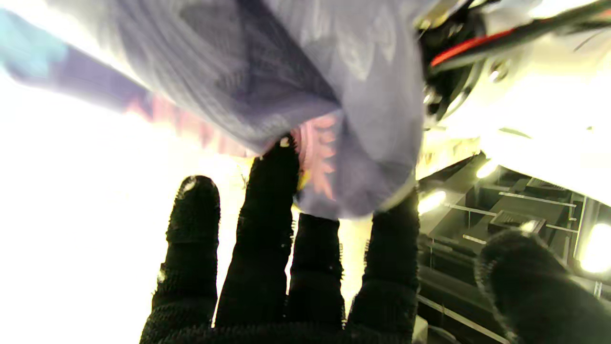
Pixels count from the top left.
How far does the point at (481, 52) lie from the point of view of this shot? 0.126 meters
